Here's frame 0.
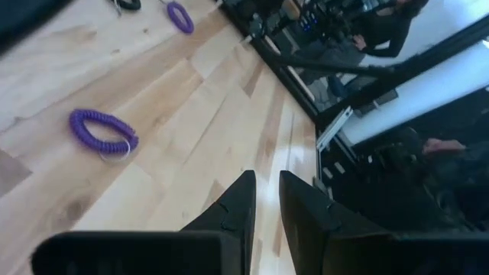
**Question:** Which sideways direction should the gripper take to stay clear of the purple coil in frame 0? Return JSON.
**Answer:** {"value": "right"}

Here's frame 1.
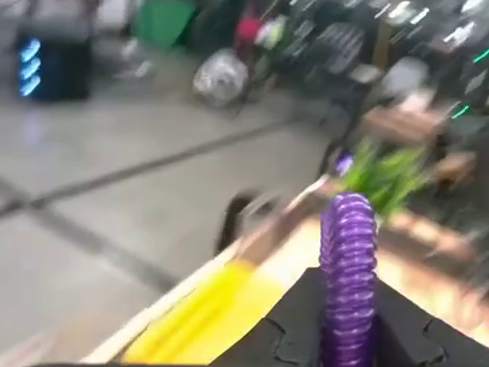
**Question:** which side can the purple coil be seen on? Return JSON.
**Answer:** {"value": "right"}

